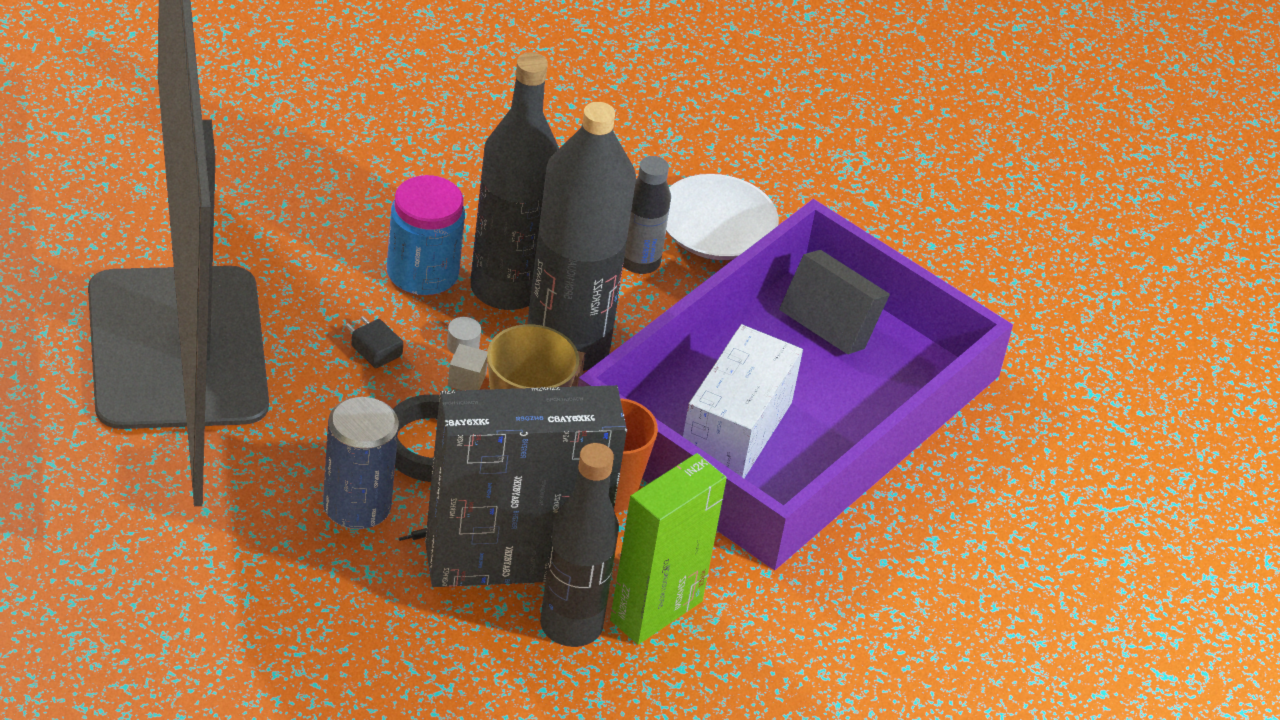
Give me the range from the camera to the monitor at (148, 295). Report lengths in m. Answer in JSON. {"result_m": 3.31}
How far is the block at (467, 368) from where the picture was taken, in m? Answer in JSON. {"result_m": 3.26}
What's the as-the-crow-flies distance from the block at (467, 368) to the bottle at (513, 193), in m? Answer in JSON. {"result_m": 0.18}
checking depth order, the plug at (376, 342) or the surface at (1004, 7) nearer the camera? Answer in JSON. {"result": "plug at (376, 342)"}
